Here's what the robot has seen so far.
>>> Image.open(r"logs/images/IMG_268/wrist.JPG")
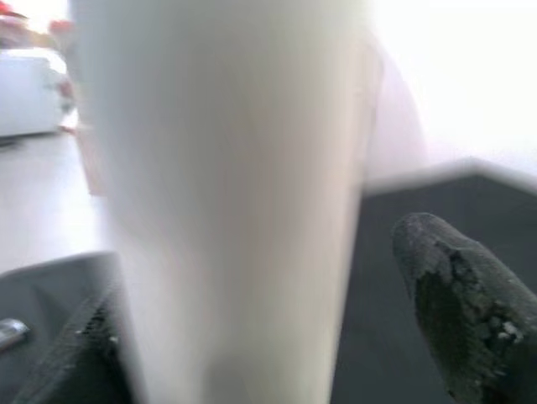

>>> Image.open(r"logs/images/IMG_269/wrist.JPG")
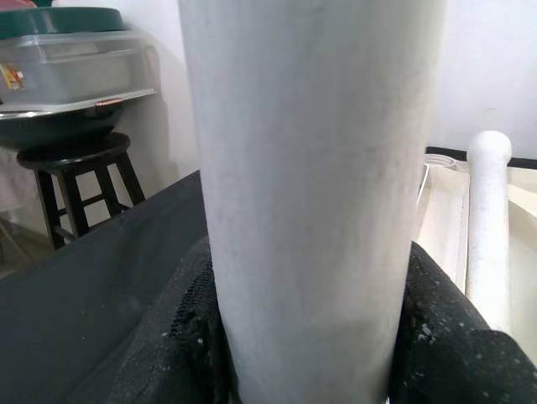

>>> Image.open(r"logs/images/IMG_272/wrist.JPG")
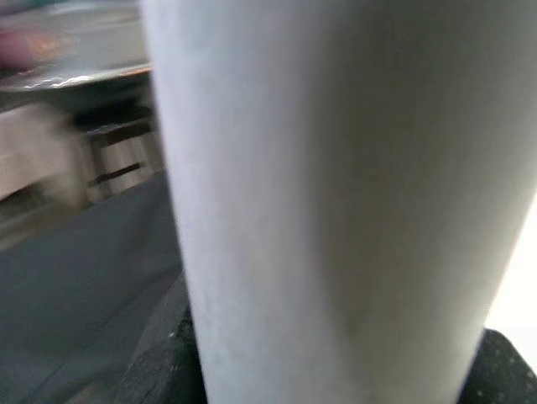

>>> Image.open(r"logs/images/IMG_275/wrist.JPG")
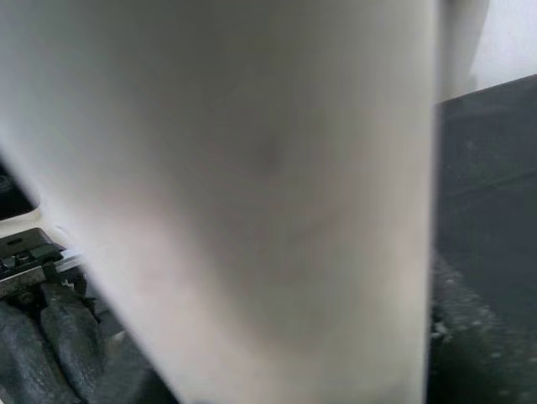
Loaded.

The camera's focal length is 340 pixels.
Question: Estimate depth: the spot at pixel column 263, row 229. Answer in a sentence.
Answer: The camera is 5.1 cm from the spot at pixel column 263, row 229.

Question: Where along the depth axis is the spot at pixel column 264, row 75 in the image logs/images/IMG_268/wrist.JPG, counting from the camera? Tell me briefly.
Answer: About 4.6 cm from the camera.

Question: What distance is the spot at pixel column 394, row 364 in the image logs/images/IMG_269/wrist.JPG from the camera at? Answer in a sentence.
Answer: That's 6.5 cm.

